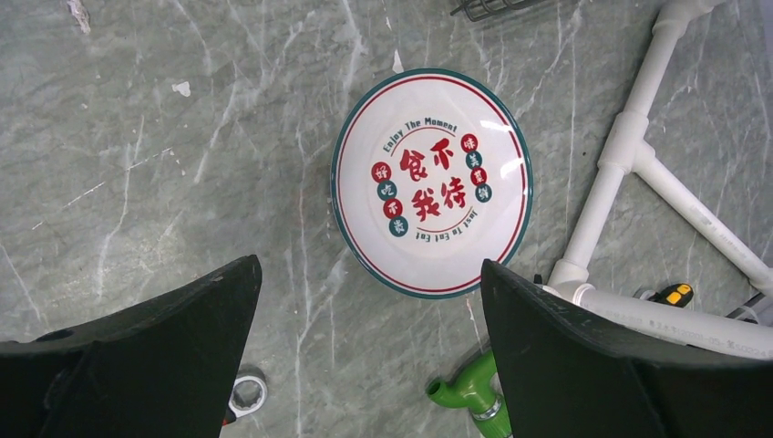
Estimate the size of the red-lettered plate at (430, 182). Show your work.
True size ≈ 19.7 cm
Edge pixels: (431, 69), (431, 297)
Size in pixels = 297 - 69 = 228 px
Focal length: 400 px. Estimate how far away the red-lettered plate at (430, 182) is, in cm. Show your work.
Depth = focal length × true size / size in pixels = 400 × 19.7 / 228 = 34.6 cm
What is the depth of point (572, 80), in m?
0.430
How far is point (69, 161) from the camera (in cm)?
26.2
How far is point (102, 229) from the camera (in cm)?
26.9
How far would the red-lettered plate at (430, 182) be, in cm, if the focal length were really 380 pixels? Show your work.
Depth = focal length × true size / size in pixels = 380 × 19.7 / 228 = 32.8 cm
